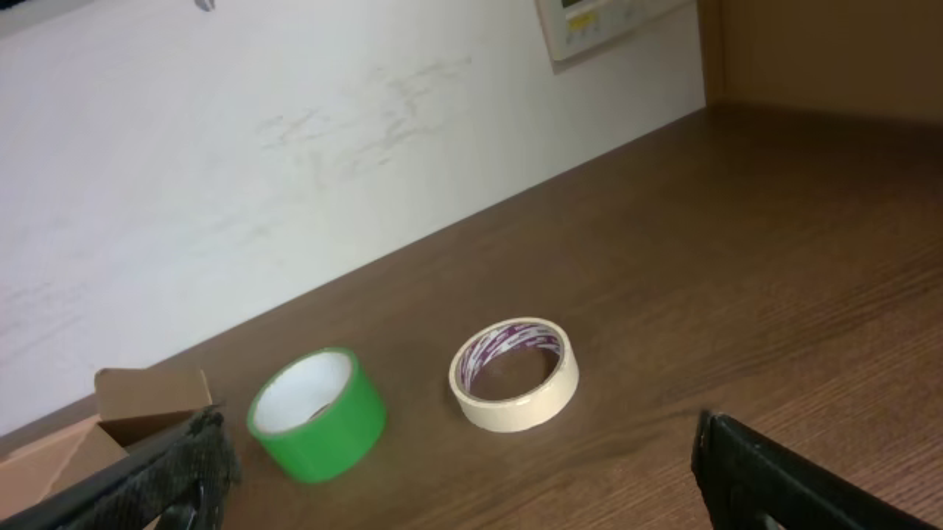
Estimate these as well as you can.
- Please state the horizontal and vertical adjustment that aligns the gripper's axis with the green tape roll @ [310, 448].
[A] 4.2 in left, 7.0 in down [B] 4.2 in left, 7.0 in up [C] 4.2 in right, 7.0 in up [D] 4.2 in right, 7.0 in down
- A
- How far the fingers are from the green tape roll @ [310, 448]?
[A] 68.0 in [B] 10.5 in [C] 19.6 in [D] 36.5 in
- B
